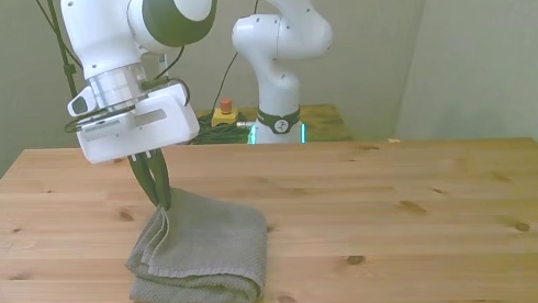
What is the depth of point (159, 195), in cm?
68.2
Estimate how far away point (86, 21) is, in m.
0.585
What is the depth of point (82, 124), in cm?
67.4
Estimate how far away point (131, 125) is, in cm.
64.6
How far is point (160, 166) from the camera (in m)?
0.681
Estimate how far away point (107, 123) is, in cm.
66.5
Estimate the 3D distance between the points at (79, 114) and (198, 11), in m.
0.237
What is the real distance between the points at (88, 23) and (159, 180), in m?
0.247
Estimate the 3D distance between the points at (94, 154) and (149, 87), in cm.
15.0
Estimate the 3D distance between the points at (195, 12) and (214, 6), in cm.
4.1
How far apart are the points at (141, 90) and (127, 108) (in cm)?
3.2
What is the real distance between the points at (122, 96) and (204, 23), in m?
0.152
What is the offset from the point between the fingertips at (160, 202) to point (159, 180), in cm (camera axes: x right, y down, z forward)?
0.1, -3.6, -2.1
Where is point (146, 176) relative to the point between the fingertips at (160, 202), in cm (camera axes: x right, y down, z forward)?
-2.0, -4.3, -2.0
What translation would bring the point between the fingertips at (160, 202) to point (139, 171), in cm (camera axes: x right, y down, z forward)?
-3.0, -4.9, -2.1
